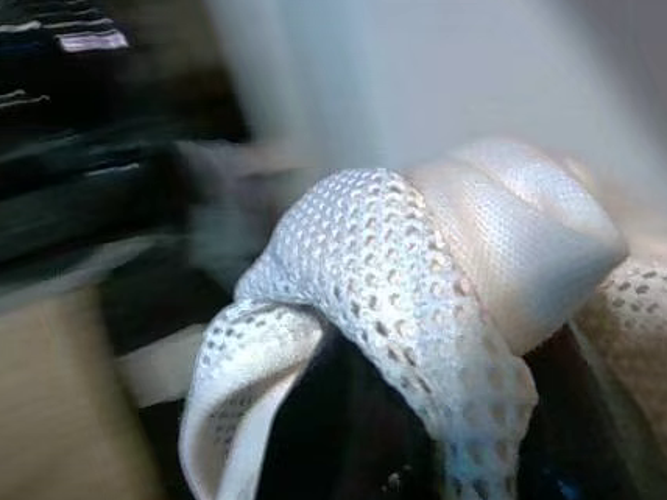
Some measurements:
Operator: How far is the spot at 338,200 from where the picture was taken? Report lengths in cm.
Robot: 7.5 cm.
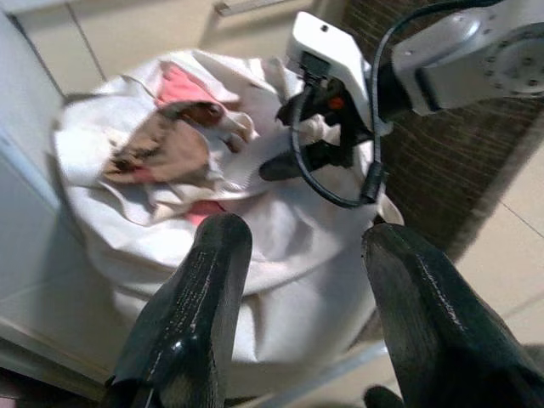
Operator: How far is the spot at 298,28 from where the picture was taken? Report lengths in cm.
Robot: 22.9 cm.
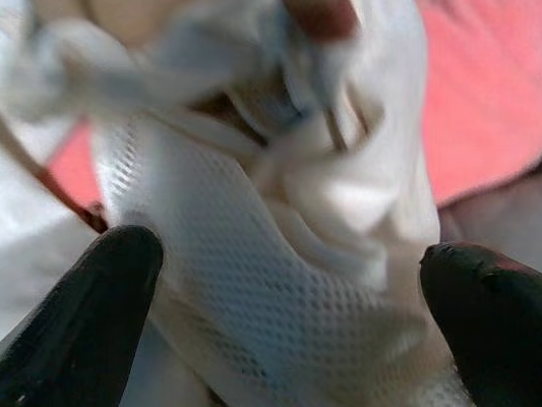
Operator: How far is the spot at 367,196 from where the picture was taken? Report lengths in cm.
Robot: 10.9 cm.
